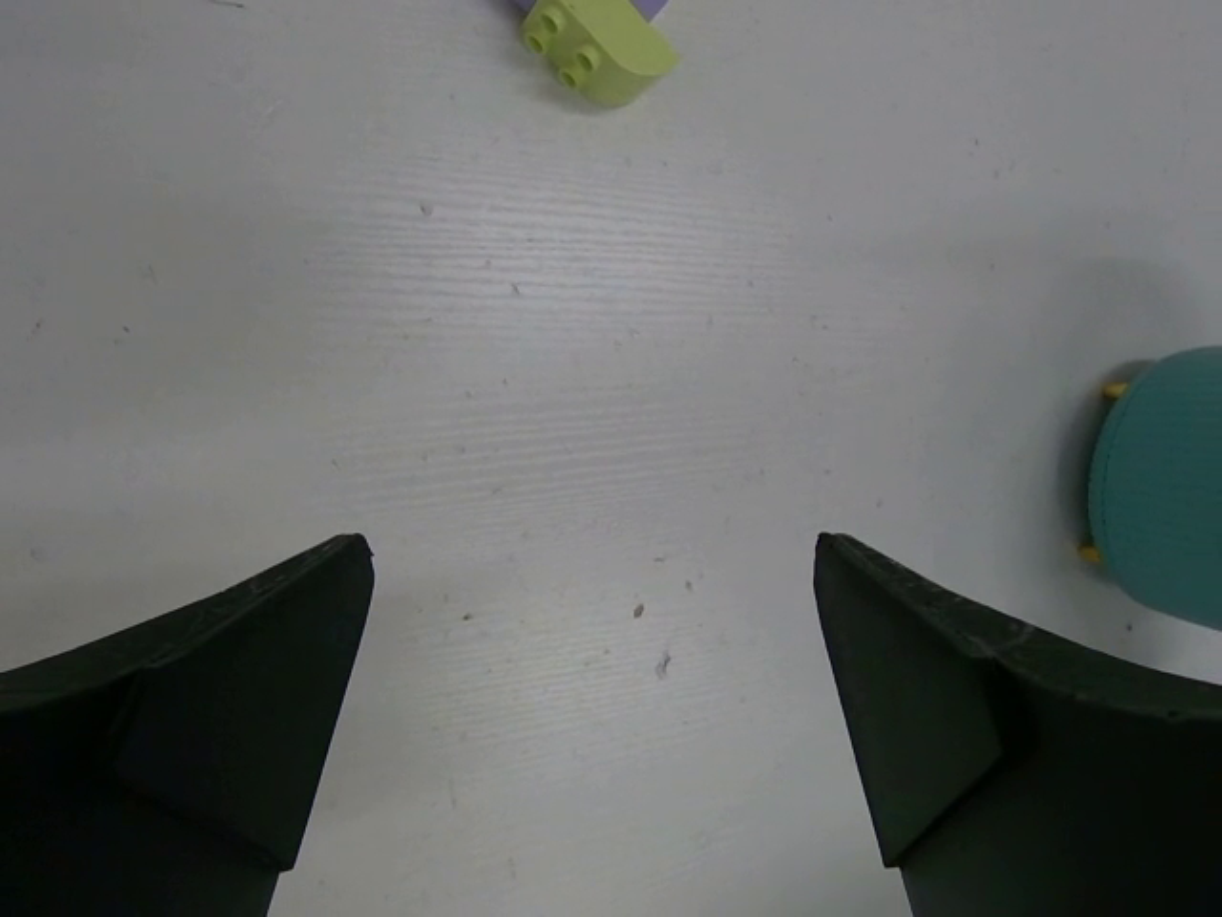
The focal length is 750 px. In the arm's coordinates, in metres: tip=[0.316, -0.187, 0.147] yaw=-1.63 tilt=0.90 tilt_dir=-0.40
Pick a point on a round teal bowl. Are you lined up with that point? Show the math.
Round teal bowl: at (1156, 467)
Where the gripper would land if it went straight down: (458, 496)
Gap right in the picture ≈ 0.320 m
Gap up in the picture ≈ 0.003 m
Picture right, in the arm's axes = (cos(yaw), sin(yaw)) = (cos(-1.63), sin(-1.63)) = (-0.059, -0.998)
Picture up, in the arm's axes = (-sin(yaw), cos(yaw)) = (0.998, -0.059)
Move = gap right × picture right + gap up × picture up = 0.320 × (-0.059, -0.998) + 0.003 × (0.998, -0.059) = (-0.016, -0.320) m
Target = tip + move = (0.316, -0.187) + (-0.016, -0.320) = (0.300, -0.507) m
Length of the move = √((-0.016)² + (-0.320)²) = 0.320 m
Lined up (within 0.02 m)? 0.320 ≥ 0.02, so no
